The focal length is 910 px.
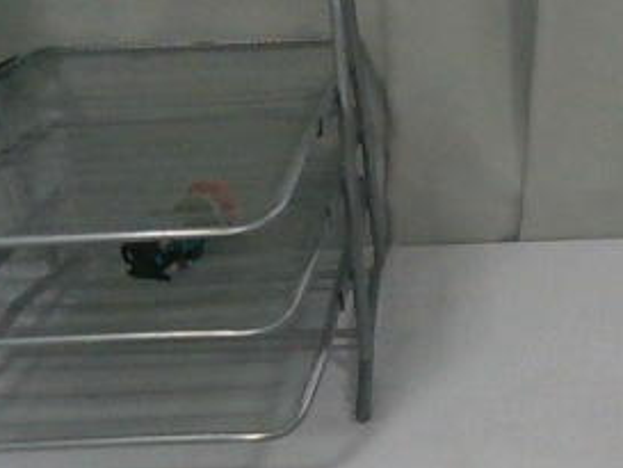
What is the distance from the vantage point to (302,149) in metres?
0.511

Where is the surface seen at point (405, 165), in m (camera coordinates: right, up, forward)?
(0.081, 0.057, 0.784)

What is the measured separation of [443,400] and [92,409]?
23.6 centimetres

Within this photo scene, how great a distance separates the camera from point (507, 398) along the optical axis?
1.921 feet

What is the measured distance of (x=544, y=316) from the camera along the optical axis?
0.681 m

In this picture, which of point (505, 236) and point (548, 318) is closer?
point (548, 318)

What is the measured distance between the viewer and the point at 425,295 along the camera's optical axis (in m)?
0.726

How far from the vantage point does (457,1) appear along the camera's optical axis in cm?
71.1

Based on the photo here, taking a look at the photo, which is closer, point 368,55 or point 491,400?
point 491,400

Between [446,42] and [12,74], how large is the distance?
0.332m

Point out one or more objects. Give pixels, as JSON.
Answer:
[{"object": "button", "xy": [156, 254]}, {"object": "rack", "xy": [62, 234]}]

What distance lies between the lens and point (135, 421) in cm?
61.1

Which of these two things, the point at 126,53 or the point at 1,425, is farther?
the point at 126,53

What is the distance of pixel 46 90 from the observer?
78.2 cm

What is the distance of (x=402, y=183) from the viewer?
31.20 inches

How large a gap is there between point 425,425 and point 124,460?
18.9 centimetres

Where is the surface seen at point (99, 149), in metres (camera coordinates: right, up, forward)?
(-0.164, 0.064, 0.762)

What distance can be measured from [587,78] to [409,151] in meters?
0.157
